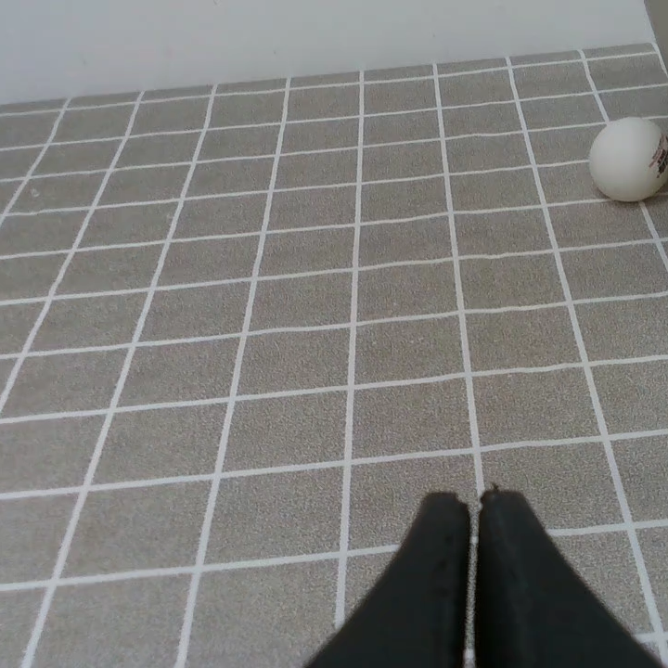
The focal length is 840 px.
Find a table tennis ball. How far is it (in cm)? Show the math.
Position in the image: (630, 159)
Endpoints: (630, 118), (630, 201)
Size in pixels = 201 - 118 = 83 px
Actual size ≈ 4.0 cm
Depth = focal length × actual size / size in pixels = 840 × 4.0 / 83 = 40.5 cm
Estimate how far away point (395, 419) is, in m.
0.320
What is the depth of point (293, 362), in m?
0.347
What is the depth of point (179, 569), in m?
0.276
